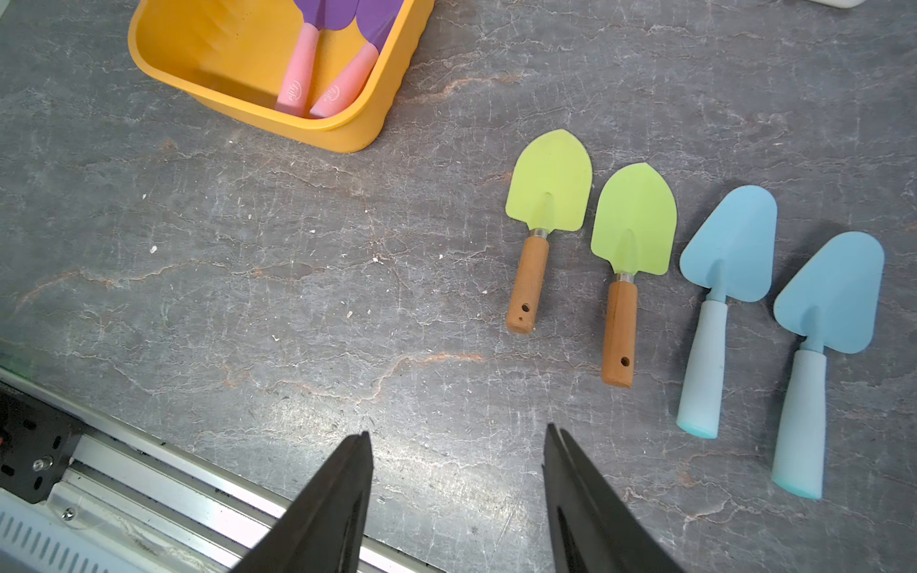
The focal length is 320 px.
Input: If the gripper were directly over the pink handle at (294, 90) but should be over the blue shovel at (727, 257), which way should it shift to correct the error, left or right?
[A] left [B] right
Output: [B]
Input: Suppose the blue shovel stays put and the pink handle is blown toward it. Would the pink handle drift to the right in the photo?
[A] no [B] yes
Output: [B]
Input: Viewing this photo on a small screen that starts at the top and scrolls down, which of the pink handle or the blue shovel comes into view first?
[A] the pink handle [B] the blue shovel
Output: [A]
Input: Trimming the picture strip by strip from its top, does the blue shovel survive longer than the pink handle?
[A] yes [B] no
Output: [A]
